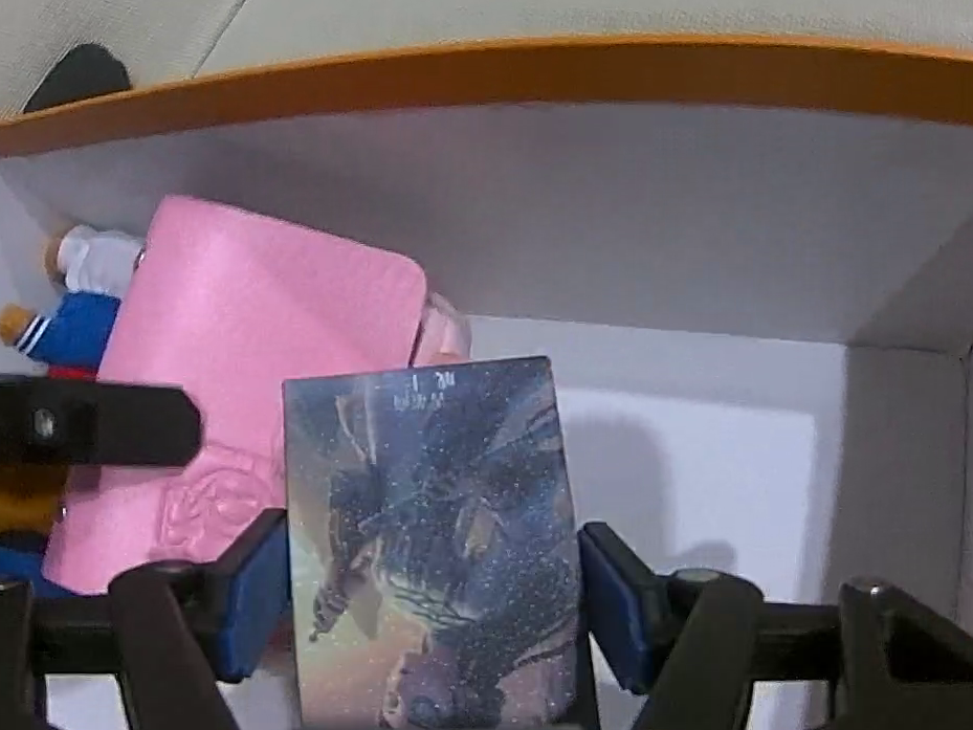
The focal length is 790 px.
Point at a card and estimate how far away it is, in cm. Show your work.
Position in the image: (430, 509)
Endpoints: (292, 558), (575, 538)
Size in the image = √((575 - 292)² + (558 - 538)²) = 284 px
Real size ≈ 4.8 cm
Distance from the camera = focal length · real size / size in the image = 790 · 4.8 / 284 = 13.4 cm
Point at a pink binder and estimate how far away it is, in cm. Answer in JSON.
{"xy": [239, 301], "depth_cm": 18.7}
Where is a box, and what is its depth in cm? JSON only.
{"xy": [838, 301], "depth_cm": 18.6}
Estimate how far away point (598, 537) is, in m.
0.13
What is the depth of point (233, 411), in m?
0.18
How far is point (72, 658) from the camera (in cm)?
8.2
